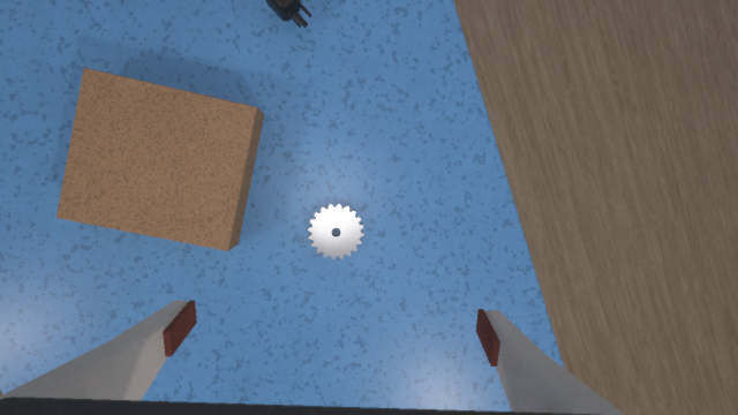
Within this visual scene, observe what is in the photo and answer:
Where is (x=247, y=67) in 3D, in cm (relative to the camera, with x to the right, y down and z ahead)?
(-11.1, -12.8, 39.2)

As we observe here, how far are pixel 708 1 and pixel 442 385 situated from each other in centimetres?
136.2

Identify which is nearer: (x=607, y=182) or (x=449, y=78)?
(x=449, y=78)

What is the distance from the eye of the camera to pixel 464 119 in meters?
0.414

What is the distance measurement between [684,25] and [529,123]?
1.680 ft

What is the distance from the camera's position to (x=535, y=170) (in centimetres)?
116.4

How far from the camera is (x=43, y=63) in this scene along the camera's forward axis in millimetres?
377

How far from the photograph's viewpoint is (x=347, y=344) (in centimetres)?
41.7

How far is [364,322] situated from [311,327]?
0.052 metres

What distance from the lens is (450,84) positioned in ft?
1.346

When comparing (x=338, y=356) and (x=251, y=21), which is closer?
(x=251, y=21)

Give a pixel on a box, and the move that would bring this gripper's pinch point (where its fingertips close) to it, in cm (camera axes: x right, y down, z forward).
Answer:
(159, 161), offset (-16.0, -7.6, 19.8)

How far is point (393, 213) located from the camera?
413 millimetres

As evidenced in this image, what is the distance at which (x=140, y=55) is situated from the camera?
383 mm

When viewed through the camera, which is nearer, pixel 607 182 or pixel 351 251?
pixel 351 251

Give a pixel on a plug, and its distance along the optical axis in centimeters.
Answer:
(288, 10), 37.1 centimeters

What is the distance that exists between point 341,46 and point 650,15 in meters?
1.164

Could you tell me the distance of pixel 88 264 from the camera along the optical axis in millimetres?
391

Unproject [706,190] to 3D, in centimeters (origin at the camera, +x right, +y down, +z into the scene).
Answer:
(95.5, -4.7, 121.3)

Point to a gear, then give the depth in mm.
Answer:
(336,241), 399 mm
